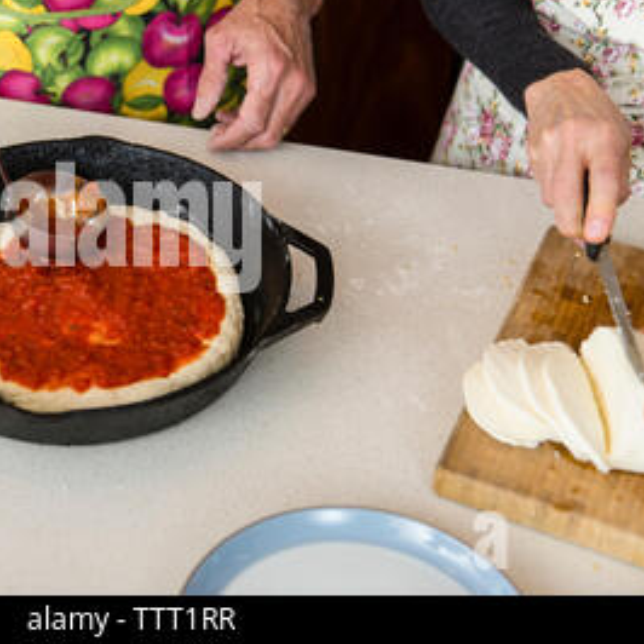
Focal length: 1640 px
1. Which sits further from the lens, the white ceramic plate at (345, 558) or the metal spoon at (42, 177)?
the metal spoon
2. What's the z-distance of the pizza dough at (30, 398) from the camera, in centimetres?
113.1 centimetres
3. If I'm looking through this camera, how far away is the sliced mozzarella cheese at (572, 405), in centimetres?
109.4 centimetres
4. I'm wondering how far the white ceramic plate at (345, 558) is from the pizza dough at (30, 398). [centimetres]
24.0 centimetres
